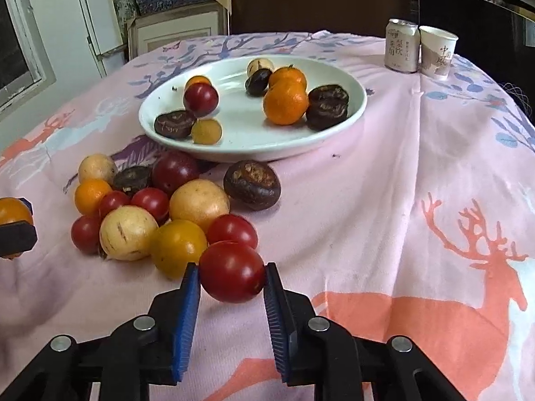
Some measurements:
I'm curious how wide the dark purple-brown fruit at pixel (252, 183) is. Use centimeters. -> 4.2
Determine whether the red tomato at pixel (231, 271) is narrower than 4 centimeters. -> Yes
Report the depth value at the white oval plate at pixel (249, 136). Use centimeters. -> 27.5
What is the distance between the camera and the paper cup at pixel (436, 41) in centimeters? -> 30.9
